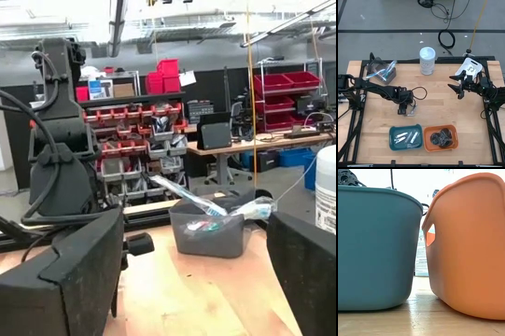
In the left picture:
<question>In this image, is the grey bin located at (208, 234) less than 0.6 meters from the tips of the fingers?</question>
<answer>Yes.</answer>
